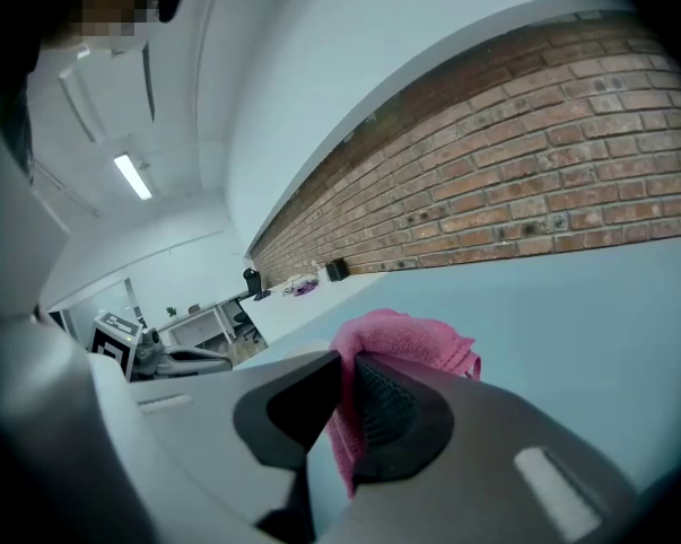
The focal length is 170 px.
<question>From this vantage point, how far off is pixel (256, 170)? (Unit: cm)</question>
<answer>Approximately 128.8 centimetres.</answer>
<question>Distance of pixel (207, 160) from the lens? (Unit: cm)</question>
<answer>Approximately 232.8 centimetres.</answer>
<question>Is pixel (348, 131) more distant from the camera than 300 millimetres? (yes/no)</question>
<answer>Yes.</answer>
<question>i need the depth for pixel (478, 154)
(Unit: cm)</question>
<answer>Approximately 33.6 centimetres.</answer>
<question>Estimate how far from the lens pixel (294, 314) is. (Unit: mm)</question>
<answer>Approximately 658 millimetres.</answer>
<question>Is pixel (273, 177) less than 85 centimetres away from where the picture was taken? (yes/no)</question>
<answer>No.</answer>
